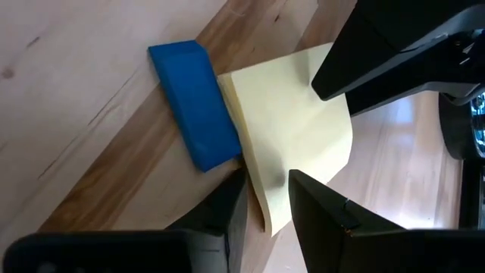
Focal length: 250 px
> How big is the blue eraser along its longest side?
4.6 cm
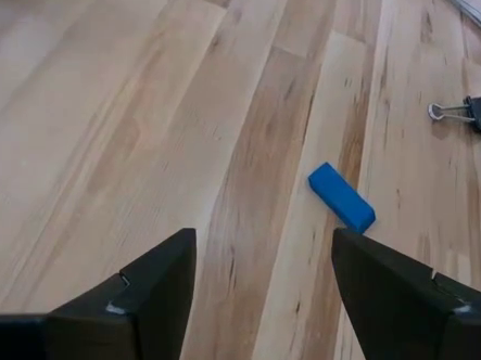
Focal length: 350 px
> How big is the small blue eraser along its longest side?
5.1 cm
